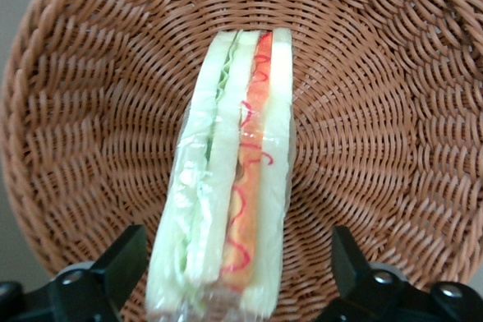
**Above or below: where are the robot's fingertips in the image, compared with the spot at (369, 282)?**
above

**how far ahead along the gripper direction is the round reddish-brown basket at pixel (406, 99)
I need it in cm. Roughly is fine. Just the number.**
7

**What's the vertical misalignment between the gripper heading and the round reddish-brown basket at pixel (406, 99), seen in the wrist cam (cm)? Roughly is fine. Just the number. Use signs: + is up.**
+6

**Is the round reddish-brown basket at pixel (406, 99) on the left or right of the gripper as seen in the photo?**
right

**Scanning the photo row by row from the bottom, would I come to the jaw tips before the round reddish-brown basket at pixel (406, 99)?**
yes

